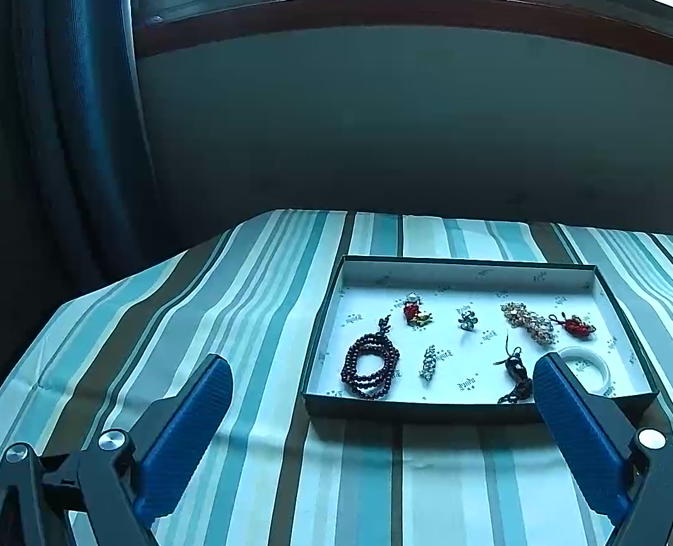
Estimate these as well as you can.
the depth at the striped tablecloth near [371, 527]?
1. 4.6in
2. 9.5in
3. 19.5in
2
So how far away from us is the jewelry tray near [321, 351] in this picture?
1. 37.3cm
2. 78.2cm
1
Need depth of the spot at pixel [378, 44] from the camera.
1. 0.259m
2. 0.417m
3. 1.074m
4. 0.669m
4
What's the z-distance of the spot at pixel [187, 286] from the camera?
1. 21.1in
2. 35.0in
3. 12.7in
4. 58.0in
1
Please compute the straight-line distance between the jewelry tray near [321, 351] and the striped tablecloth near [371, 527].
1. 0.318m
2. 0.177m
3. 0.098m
2
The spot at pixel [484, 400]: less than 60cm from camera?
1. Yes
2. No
1
